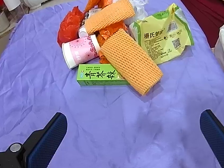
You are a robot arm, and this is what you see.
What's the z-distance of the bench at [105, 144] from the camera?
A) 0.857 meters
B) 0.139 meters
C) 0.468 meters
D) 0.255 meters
D) 0.255 meters
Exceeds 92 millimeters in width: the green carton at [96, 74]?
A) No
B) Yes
A) No
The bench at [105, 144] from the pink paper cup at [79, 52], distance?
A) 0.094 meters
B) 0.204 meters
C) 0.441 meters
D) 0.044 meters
B) 0.204 meters
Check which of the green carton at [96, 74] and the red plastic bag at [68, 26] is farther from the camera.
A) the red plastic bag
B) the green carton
A) the red plastic bag
